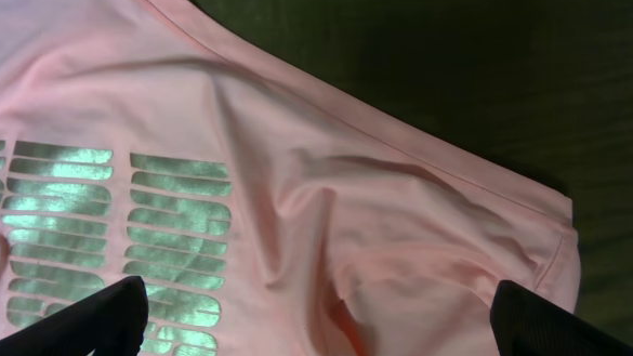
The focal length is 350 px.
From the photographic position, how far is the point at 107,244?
21.0 cm

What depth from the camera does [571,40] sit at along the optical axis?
0.178m

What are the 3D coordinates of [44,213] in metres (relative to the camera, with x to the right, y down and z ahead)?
(-0.165, 0.022, 0.212)

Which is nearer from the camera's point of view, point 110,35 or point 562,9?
point 562,9

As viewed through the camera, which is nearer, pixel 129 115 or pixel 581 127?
pixel 581 127

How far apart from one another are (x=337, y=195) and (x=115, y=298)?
0.416ft

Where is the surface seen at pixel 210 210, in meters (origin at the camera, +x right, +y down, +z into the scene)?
(-0.061, 0.019, 0.202)

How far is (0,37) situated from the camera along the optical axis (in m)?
0.206

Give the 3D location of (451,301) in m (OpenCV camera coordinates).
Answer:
(0.073, 0.067, 0.189)

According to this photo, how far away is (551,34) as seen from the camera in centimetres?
17.9

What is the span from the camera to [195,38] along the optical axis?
0.197 m

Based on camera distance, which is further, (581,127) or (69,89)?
(69,89)

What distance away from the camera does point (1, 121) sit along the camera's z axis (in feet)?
0.694

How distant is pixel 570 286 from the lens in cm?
18.4

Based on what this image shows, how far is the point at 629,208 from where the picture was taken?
0.180 metres

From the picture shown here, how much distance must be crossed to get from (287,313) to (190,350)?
64mm

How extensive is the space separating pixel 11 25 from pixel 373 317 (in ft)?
0.884

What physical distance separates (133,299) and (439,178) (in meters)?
0.152

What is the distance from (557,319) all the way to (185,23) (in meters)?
0.211

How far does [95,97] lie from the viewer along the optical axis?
0.204 metres

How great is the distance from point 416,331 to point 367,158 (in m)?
0.099
